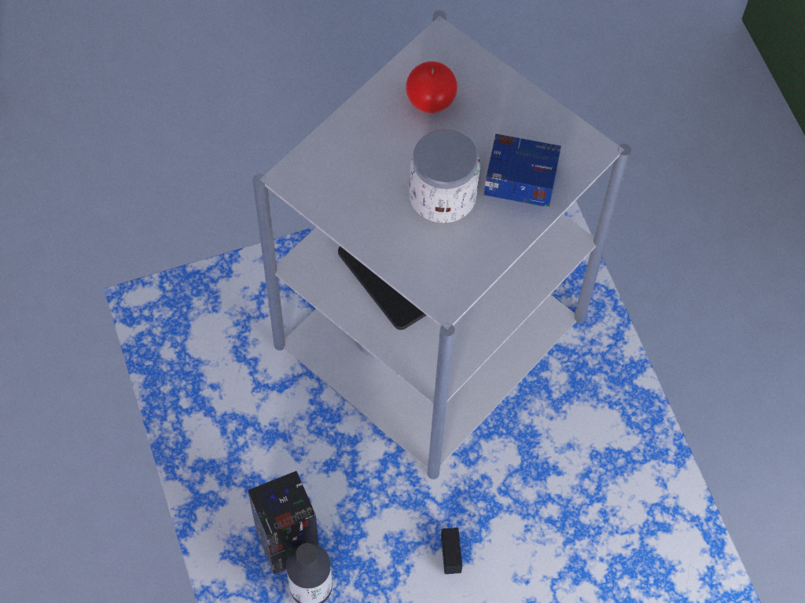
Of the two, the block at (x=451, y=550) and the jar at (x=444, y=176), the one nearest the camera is the jar.
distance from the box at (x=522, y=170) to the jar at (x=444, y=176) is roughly 12 cm
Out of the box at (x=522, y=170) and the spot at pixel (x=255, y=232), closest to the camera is the box at (x=522, y=170).
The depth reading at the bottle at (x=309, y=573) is 218 cm.
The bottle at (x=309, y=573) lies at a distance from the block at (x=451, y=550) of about 23 cm.
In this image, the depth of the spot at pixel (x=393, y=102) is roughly 209 cm.
